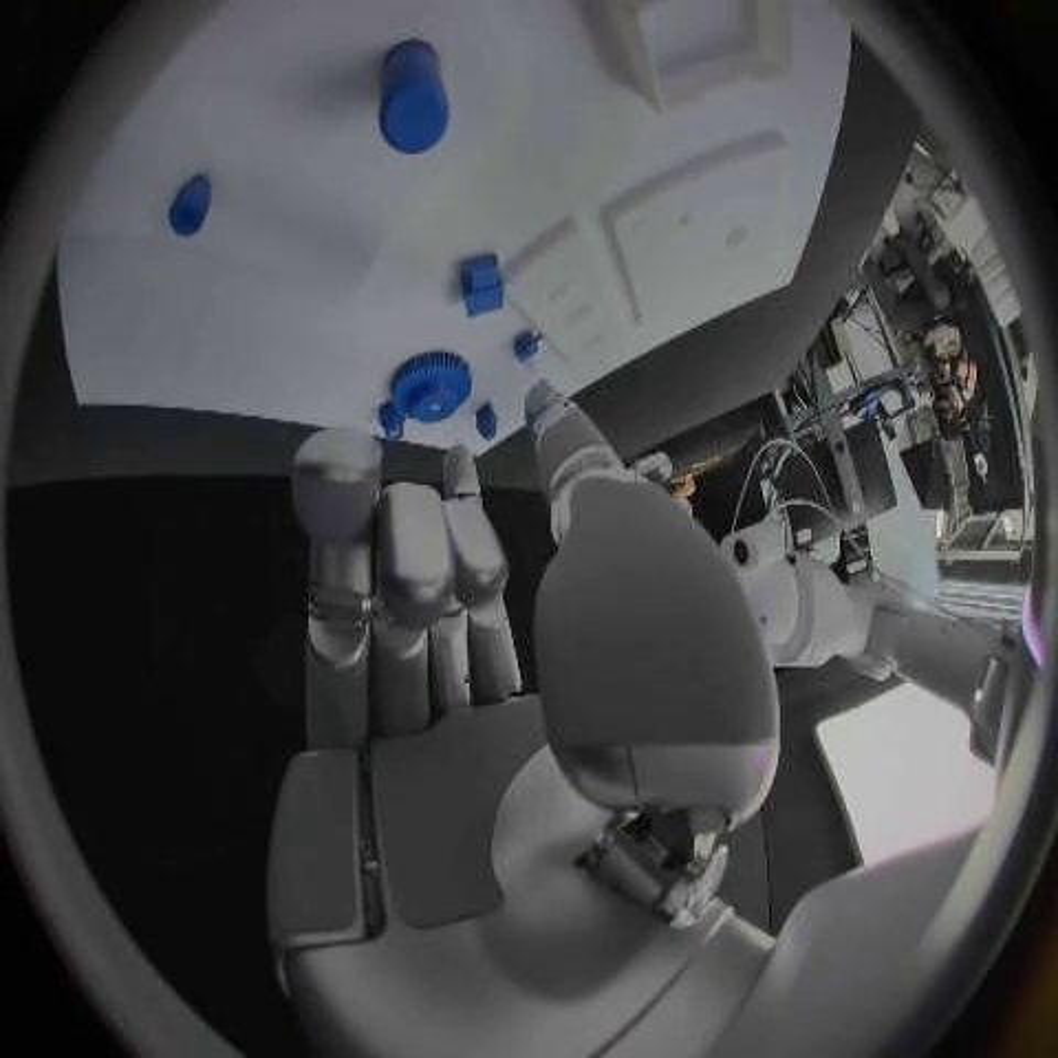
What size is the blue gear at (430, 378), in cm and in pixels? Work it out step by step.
Real size ≈ 4.6 cm
Endpoints: (430, 353), (430, 422)
Size in pixels = 422 - 353 = 69 px
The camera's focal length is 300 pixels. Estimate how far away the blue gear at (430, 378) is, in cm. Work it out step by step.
Distance from the camera = focal length × real size / size in pixels = 300 × 4.6 / 69 = 20.0 cm
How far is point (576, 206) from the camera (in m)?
0.115
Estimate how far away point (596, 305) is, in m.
0.183
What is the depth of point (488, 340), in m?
0.196
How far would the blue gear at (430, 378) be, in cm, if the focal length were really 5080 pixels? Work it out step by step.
Distance from the camera = focal length × real size / size in pixels = 5080 × 4.6 / 69 = 338.7 cm
